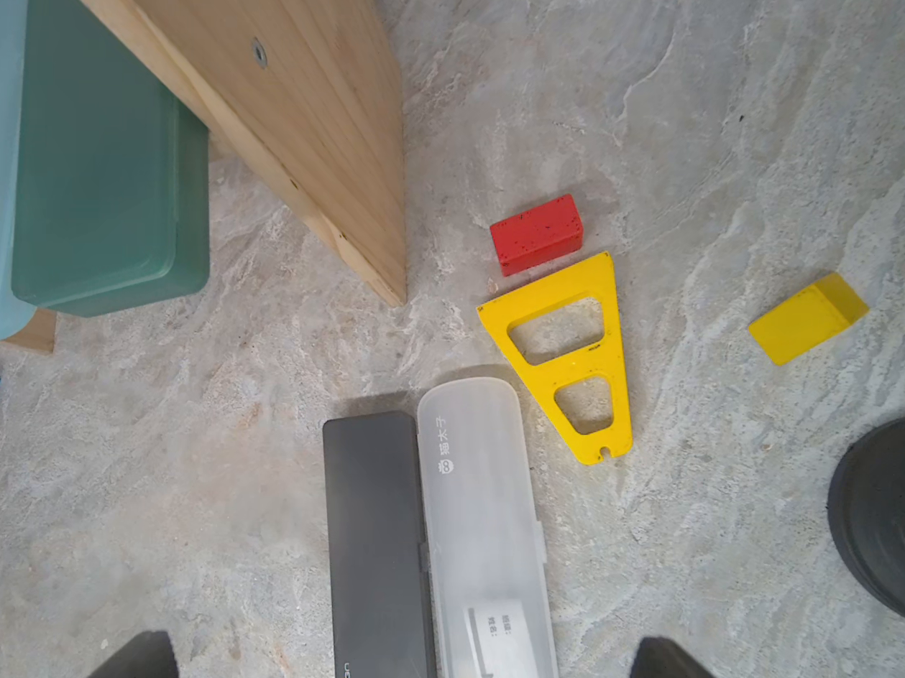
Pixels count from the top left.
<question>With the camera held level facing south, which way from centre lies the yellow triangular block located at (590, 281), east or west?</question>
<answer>west</answer>
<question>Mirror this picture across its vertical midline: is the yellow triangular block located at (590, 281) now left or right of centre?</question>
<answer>left</answer>
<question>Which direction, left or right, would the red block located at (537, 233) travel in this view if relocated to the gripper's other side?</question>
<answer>left</answer>
